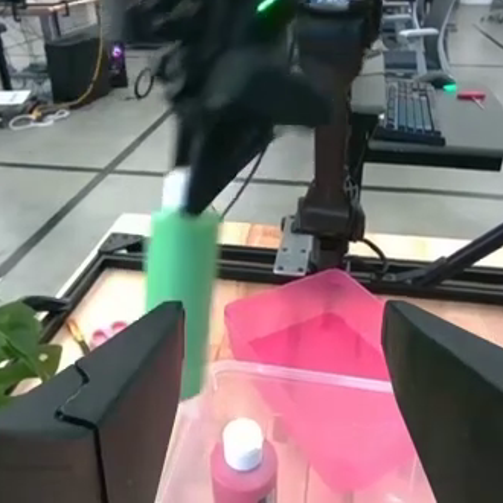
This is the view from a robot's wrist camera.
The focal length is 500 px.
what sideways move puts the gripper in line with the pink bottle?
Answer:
left by 0.8 centimetres
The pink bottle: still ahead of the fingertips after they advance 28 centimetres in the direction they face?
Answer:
no
